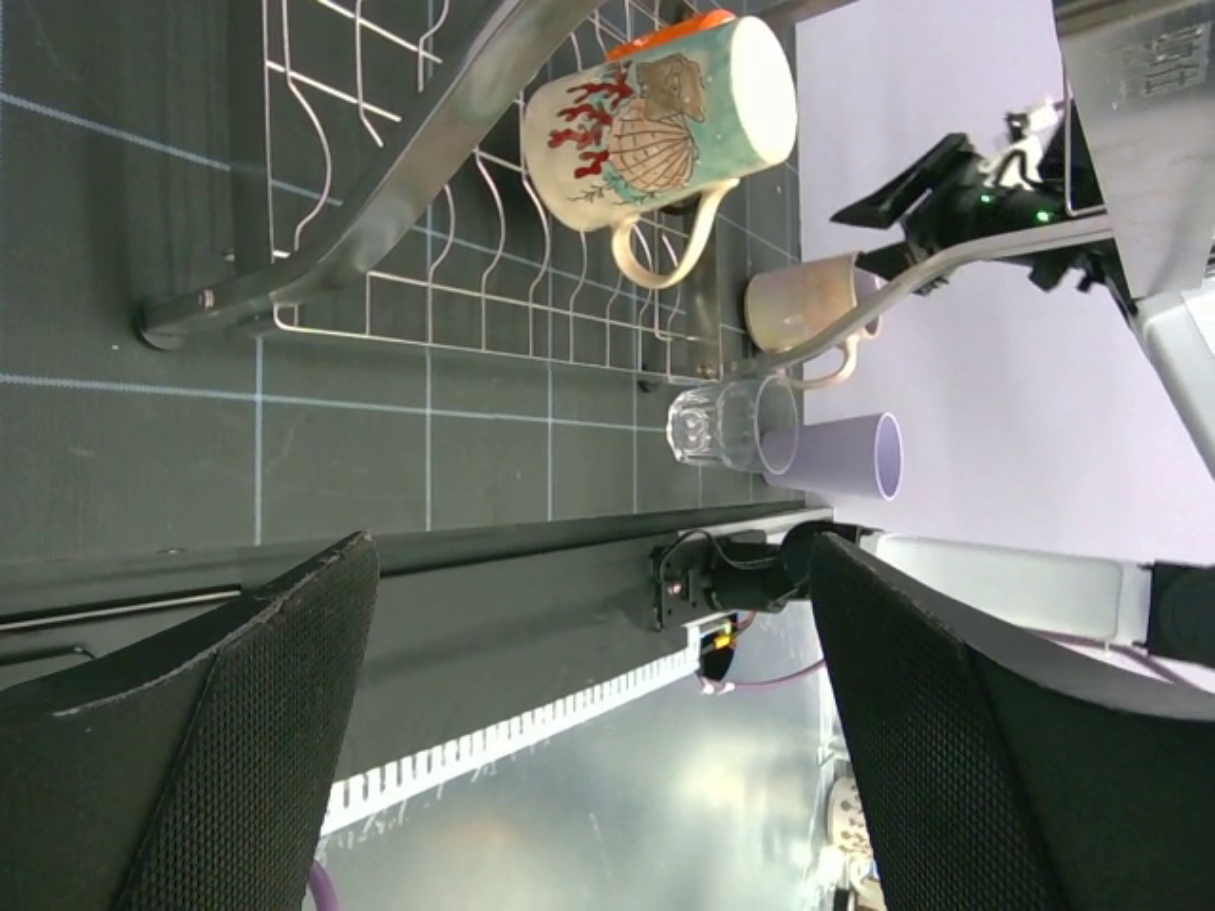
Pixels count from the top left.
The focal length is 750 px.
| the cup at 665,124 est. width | 15.2 cm. |
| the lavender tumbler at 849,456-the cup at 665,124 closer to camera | The cup. |
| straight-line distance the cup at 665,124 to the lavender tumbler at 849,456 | 43.1 cm. |
